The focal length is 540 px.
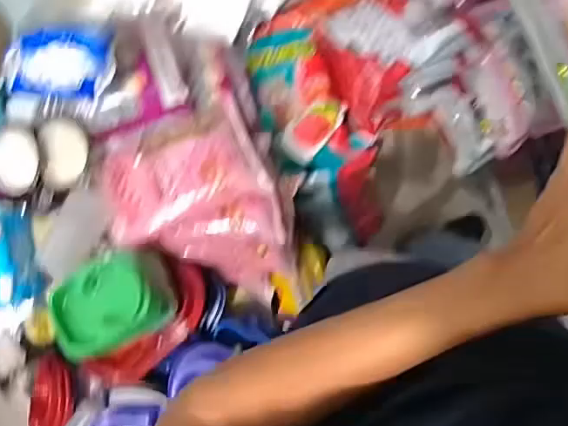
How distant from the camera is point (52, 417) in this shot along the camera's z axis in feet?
3.069

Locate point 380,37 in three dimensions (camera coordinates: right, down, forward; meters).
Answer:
(0.188, -0.355, 1.026)

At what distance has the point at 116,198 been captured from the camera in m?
0.904

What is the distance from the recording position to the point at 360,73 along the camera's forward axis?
1.030 m

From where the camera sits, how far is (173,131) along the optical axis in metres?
0.889

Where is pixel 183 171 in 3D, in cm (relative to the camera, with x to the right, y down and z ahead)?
(-16.4, -6.8, 86.3)

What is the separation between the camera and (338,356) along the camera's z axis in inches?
13.34

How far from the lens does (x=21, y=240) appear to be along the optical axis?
0.840 m

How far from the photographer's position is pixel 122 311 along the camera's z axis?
2.454ft

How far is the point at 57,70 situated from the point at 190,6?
28.8 cm

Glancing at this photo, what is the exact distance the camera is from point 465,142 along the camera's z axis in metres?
1.184

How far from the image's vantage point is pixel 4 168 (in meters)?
0.874

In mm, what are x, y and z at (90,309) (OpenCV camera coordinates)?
(-295, 143, 765)
